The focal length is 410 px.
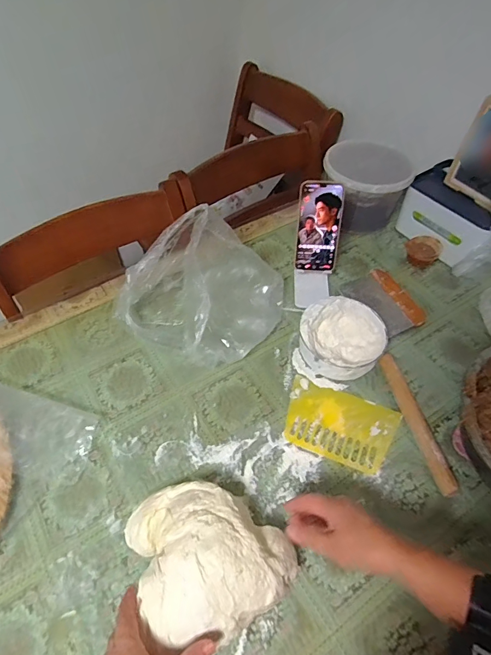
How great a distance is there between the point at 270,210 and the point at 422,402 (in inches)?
21.35

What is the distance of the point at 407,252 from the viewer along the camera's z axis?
857 mm

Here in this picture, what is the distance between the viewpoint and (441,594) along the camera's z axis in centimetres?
37.4

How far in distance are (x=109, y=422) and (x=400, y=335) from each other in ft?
1.699

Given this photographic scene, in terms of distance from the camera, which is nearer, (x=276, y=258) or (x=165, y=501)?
(x=165, y=501)

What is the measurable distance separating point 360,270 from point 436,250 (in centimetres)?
16.5

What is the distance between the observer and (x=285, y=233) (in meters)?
0.910

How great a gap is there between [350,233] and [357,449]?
19.38 inches

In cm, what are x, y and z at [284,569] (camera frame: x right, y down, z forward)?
(4.4, 27.5, 46.5)

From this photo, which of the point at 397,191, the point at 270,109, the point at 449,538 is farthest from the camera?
the point at 270,109

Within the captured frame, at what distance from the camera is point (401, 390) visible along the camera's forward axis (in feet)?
2.114

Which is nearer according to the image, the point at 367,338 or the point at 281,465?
the point at 281,465

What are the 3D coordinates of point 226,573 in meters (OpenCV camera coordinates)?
(-0.021, 0.260, 0.433)

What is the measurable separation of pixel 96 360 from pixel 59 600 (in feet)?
1.139

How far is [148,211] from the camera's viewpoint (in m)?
0.842

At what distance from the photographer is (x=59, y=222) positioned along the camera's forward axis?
764 mm

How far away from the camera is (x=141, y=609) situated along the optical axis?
42.9 centimetres

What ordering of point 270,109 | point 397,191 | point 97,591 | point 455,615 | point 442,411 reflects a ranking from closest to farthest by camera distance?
point 455,615 < point 97,591 < point 442,411 < point 397,191 < point 270,109

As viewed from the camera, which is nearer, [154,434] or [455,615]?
[455,615]

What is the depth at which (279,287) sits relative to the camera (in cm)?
75.8

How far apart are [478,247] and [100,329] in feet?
2.286

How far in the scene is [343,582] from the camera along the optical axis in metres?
0.507

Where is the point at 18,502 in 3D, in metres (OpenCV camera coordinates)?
(-0.305, 0.236, 0.550)
